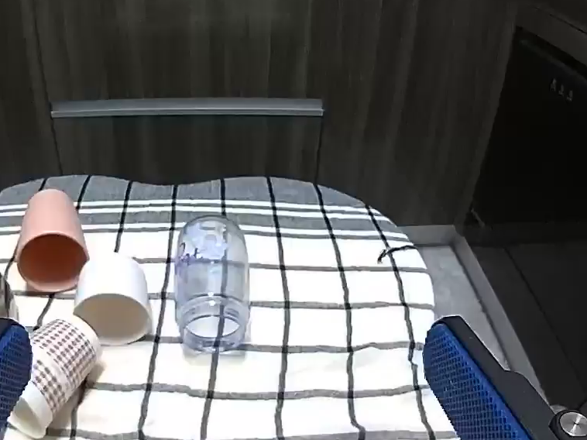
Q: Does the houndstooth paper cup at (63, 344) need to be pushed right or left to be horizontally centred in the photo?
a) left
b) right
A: b)
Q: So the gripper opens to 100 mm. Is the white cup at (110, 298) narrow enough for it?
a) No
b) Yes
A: b)
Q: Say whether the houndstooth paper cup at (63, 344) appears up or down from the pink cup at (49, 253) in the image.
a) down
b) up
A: a)
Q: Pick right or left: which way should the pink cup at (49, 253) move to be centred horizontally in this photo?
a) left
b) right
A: b)
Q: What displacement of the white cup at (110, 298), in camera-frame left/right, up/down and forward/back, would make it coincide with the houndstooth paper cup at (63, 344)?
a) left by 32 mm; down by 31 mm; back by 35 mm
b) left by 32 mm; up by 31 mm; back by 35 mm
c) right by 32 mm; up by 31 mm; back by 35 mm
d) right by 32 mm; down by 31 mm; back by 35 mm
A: a)
